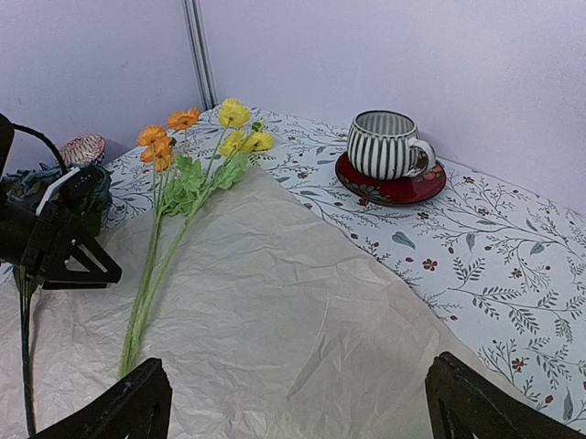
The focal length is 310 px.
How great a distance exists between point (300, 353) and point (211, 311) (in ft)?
0.322

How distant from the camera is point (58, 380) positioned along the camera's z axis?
220 millimetres

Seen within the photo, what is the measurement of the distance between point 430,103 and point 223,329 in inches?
16.78

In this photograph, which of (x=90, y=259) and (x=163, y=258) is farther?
(x=163, y=258)

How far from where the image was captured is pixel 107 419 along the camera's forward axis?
5.7 centimetres

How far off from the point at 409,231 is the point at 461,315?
4.79 inches

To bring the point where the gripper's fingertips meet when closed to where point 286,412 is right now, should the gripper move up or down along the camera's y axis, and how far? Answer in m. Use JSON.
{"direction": "down", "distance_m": 0.097}

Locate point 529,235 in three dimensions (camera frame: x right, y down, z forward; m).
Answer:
(0.304, 0.023, 0.324)

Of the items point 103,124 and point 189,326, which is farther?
point 103,124

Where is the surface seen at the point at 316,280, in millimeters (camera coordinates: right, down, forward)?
(22, 63, 309)

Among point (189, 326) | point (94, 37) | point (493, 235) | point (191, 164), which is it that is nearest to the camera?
point (189, 326)

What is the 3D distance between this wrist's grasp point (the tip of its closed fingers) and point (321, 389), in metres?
0.155

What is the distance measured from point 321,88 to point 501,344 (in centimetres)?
50.4

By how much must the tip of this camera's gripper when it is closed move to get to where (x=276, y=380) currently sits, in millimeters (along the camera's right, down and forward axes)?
(-16, 80, 136)

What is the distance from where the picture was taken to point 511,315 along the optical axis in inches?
9.81

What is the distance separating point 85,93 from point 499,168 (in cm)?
79.3

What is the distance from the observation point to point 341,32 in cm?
45.5

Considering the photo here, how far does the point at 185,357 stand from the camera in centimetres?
25.0

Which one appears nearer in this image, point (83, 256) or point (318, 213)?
point (83, 256)

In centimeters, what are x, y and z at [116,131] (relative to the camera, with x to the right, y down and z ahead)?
(-40.8, -19.9, 61.8)

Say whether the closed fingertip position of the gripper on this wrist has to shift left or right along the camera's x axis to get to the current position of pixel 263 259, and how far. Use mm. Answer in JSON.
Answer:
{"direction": "left", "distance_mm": 36}

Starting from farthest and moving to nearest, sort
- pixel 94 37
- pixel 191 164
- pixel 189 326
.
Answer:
pixel 94 37
pixel 191 164
pixel 189 326

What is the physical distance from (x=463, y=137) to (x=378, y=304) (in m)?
0.316

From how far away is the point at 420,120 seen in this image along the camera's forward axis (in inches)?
18.12

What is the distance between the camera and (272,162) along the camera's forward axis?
1.631ft

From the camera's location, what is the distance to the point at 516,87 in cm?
32.6

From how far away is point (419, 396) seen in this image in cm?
20.7
